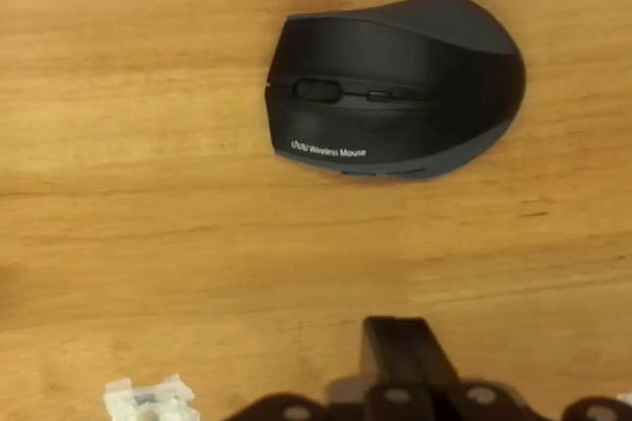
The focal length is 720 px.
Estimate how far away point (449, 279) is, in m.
0.33
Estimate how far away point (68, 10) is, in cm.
28.1
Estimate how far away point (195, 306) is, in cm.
32.8
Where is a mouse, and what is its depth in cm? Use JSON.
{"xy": [395, 76], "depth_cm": 26.2}
